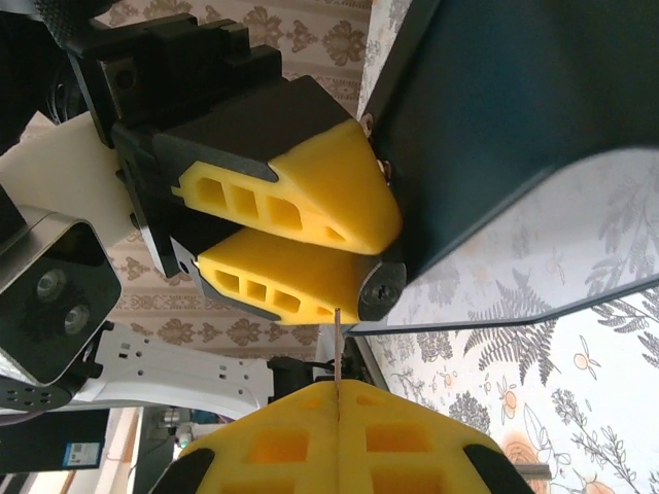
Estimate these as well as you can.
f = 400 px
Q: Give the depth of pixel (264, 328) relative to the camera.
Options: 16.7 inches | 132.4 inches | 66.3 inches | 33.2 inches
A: 33.2 inches
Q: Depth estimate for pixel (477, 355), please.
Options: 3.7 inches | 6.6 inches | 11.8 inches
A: 11.8 inches
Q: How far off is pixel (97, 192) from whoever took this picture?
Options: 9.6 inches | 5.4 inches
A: 5.4 inches
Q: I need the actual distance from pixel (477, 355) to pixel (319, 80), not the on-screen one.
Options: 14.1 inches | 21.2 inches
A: 21.2 inches
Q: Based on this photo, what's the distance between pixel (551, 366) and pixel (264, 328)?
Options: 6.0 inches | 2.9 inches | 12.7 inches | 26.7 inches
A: 26.7 inches
